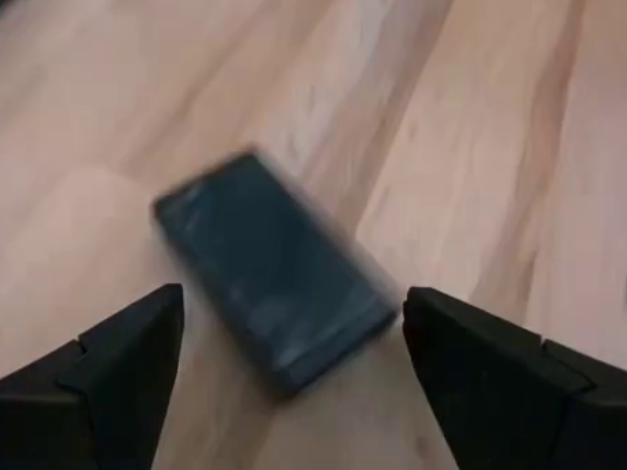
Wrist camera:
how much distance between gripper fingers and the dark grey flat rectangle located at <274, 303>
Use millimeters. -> 12 mm.
